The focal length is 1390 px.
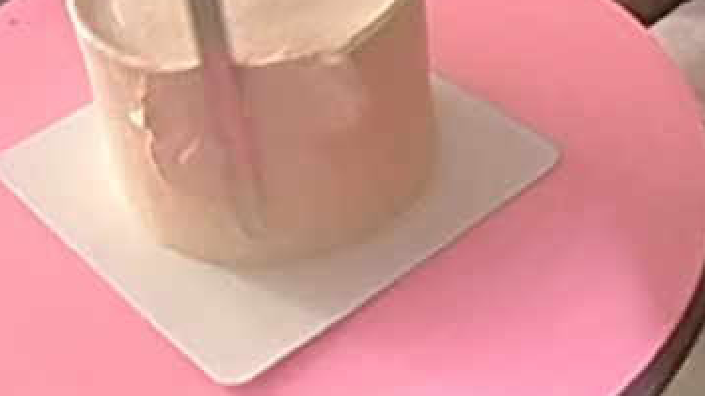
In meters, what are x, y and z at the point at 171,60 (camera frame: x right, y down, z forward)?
(-0.052, -0.039, 0.395)

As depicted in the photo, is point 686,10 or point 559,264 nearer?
point 559,264

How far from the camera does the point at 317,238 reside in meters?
0.435

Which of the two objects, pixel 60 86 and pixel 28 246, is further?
pixel 60 86

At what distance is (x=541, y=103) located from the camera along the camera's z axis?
479mm

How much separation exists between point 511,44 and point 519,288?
0.355ft

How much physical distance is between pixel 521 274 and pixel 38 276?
0.152 meters

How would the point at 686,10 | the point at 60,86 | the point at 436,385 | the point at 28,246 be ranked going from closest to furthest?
the point at 436,385, the point at 28,246, the point at 60,86, the point at 686,10

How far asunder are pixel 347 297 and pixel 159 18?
0.102 metres

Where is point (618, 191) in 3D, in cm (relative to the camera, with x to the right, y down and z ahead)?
(8.4, -0.2, 45.1)

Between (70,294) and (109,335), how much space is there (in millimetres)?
24

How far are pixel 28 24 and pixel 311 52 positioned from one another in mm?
194

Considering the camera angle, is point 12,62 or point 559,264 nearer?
point 559,264

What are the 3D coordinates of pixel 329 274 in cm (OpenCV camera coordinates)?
(-0.7, 2.3, 43.3)

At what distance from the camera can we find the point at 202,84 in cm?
39.5

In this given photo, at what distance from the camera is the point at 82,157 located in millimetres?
483

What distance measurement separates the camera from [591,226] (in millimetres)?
443

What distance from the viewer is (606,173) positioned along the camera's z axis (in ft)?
1.498

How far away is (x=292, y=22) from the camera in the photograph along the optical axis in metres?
0.405

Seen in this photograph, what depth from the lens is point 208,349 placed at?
413 millimetres

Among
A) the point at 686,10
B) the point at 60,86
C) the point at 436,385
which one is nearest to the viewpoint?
the point at 436,385

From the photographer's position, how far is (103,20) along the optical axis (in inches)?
16.29

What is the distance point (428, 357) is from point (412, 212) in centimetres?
5.4
